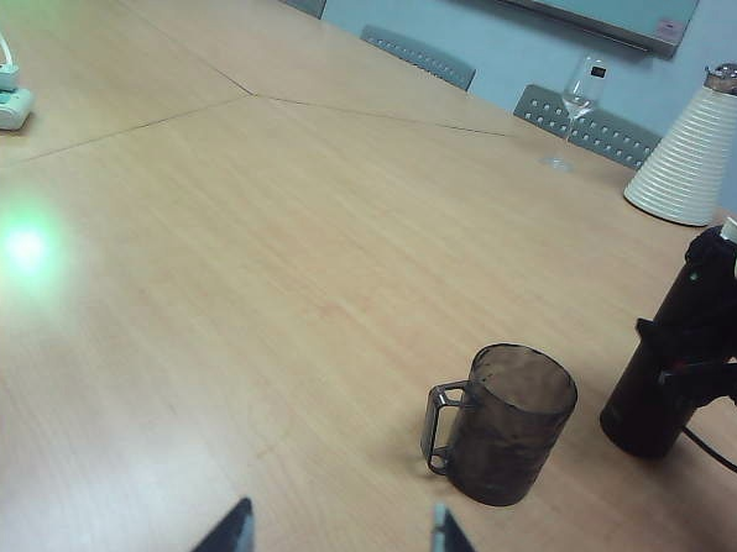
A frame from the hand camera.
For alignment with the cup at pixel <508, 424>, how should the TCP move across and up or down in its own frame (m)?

right by 0.089 m, down by 0.069 m

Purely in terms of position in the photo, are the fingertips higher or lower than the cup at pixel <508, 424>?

lower

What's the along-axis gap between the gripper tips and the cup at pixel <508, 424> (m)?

0.143 m

